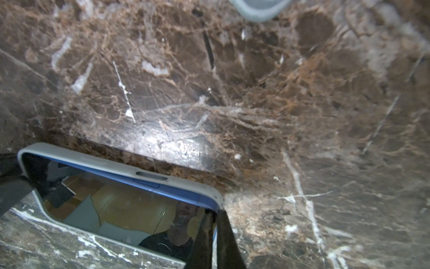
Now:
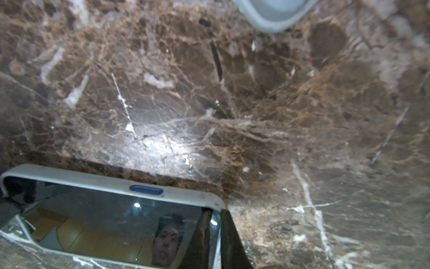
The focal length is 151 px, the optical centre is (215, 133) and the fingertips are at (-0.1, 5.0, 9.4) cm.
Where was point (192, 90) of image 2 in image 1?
[186, 77]
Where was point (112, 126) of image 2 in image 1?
[114, 111]
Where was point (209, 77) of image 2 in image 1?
[201, 65]
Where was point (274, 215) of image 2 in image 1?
[265, 203]
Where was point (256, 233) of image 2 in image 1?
[248, 221]
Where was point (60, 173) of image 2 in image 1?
[71, 154]
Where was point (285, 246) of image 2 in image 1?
[277, 236]
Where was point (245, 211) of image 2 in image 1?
[237, 199]
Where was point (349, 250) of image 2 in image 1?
[341, 244]
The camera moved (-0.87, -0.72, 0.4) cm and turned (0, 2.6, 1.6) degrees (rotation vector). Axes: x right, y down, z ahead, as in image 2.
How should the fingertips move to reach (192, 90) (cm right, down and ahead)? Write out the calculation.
In image 1: (186, 77)
Lens distortion: small
With the camera's turn undone = (186, 77) rotated by (0, -2.6, -1.6) degrees = (177, 77)
Disparity in x = 177 − 192 = -15 px
Pixels from centre = 177 − 215 = -38 px
Depth = (focal length × move right − pixels from centre × move ahead) / disparity = (151 × (-0.87) − (-38) × 0.4) / (-15) = (-131.37 − (-15.2)) / (-15) = -116.17 / (-15) = 7.7 cm
Right of the camera = (x − centre x) × depth / focal length = (192 − 215) × 7.7 / 151 = -1.2 cm
Down from the camera = (y − centre y) × depth / focal length = (90 − 133) × 7.7 / 151 = -2.2 cm
Offset = (right, down, depth) − fingertips = (-1.2, -2.2, 7.7) − (-0.1, 5.0, 9.4) = (-1.1, -7.2, -1.7) cm
Between the fingers? no
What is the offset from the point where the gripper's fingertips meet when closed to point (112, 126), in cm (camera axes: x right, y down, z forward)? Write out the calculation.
In image 1: (114, 111)
Lens distortion: small, but non-square pixels can throw off triangulation
Depth by eye ≈ 9.0 cm
Right of the camera = (x − centre x) × depth / focal length = (112 − 215) × 9.0 / 151 = -6.1 cm
Down from the camera = (y − centre y) × depth / focal length = (126 − 133) × 9.0 / 151 = -0.4 cm
Offset = (right, down, depth) − fingertips = (-6.1, -0.4, 9.0) − (-0.1, 5.0, 9.4) = (-6.0, -5.4, -0.4) cm
Between the fingers? no
